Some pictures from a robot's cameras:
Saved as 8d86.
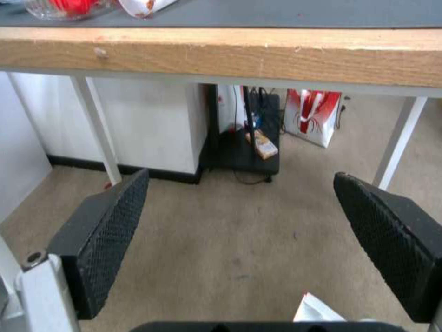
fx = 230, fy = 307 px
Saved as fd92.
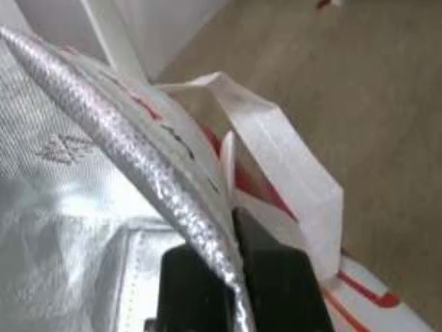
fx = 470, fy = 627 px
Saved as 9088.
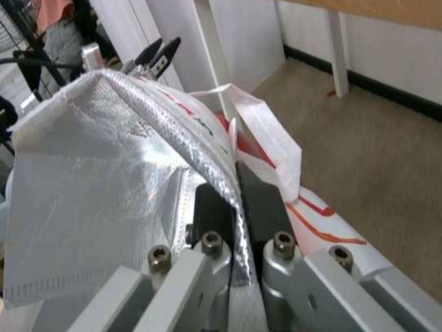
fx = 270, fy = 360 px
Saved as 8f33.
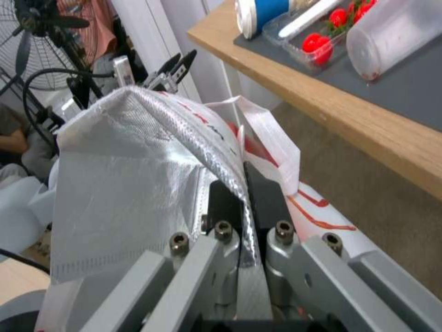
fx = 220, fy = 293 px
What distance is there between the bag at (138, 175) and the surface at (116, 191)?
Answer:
Just about 1.9 cm.
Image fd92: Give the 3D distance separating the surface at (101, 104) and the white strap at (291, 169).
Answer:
Around 11.0 cm.
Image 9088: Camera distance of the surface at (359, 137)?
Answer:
It's 103.8 cm away.
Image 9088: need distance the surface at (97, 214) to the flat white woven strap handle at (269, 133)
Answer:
Best guess: 13.3 cm.
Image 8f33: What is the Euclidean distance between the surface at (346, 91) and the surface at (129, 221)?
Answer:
The distance is about 27.8 cm.
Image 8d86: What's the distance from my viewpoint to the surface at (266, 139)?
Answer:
The depth is 120.9 cm.
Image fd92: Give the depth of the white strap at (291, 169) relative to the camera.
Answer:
21.4 cm from the camera.
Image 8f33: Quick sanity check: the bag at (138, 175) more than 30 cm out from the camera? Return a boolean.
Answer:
False
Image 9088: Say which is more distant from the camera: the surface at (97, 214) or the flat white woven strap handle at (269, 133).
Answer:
It would be the flat white woven strap handle at (269, 133).
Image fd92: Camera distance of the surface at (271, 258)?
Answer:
12.2 cm or so.
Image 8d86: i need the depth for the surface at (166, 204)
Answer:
Close to 107.5 cm.
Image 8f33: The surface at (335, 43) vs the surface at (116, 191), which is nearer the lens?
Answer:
The closer one is the surface at (116, 191).
